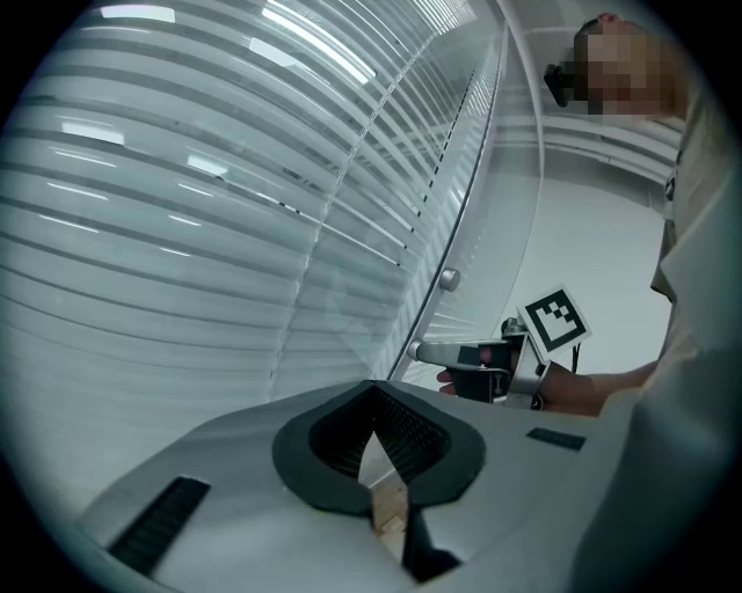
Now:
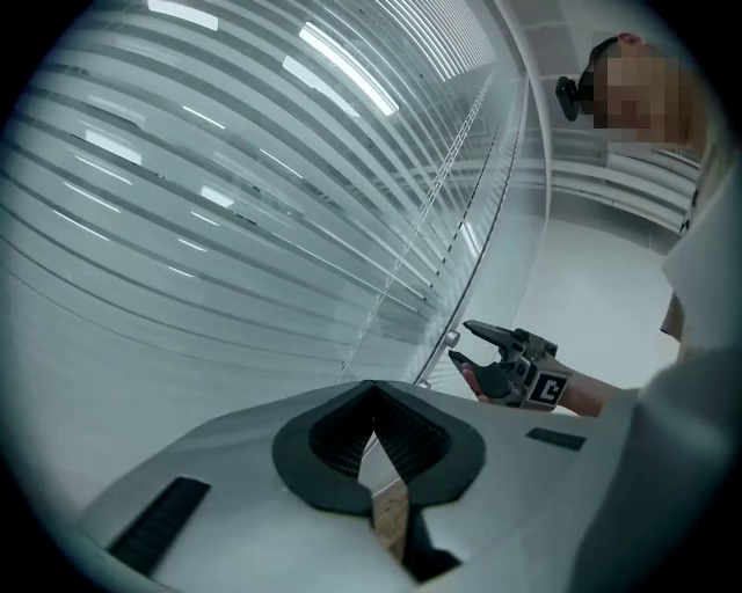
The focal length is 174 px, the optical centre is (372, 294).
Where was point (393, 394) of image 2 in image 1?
on the gripper
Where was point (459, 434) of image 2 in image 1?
on the gripper
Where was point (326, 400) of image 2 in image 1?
on the gripper
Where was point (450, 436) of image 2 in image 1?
on the gripper
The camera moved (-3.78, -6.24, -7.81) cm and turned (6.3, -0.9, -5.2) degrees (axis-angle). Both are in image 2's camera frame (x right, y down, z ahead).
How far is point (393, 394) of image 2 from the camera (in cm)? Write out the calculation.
Match in image 1: it moves with the camera, so can't triangulate
Depth ≈ 8.4 cm
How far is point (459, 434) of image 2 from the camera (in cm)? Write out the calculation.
Match in image 1: it moves with the camera, so can't triangulate
Depth ≈ 5.0 cm
